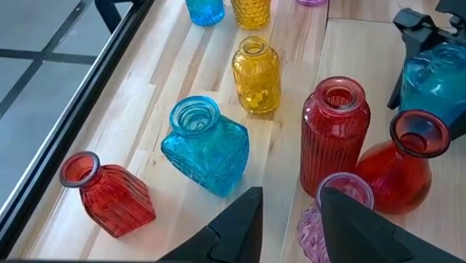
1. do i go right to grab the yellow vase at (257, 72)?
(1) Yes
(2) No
(2)
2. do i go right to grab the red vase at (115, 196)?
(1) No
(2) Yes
(1)
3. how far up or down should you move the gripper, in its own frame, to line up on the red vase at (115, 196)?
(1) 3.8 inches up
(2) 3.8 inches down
(2)
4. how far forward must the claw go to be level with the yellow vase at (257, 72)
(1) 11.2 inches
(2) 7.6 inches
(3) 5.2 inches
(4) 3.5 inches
(1)
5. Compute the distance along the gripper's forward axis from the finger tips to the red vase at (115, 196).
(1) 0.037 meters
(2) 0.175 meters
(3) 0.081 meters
(2)
